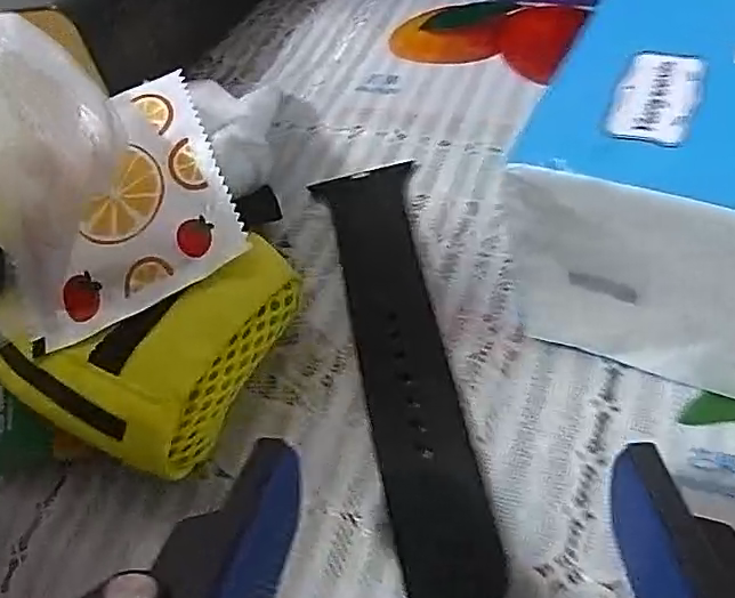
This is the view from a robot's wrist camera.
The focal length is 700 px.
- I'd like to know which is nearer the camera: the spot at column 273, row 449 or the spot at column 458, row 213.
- the spot at column 273, row 449
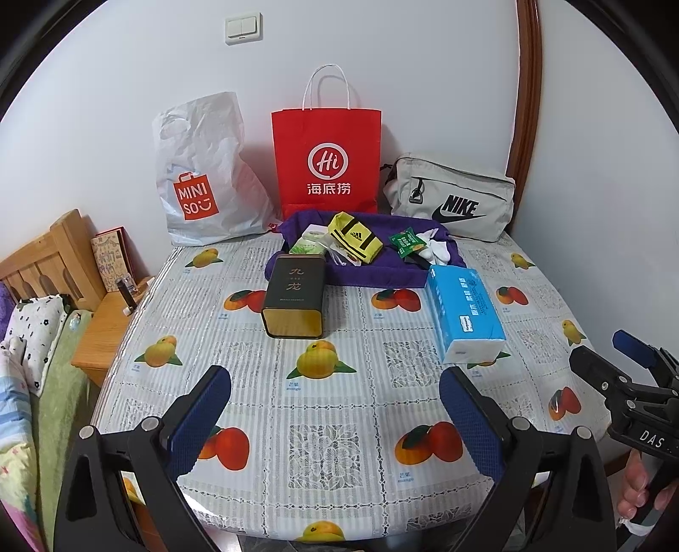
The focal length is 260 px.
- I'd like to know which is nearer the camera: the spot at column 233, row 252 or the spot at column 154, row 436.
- the spot at column 154, row 436
